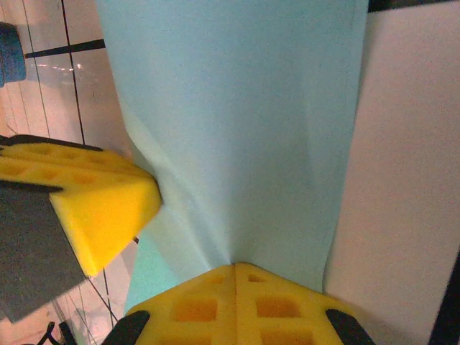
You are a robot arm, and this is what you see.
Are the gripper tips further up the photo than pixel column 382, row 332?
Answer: yes
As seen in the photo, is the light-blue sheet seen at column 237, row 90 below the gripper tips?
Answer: no
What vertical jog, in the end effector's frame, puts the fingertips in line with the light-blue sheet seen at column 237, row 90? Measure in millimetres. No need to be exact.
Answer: 60mm up
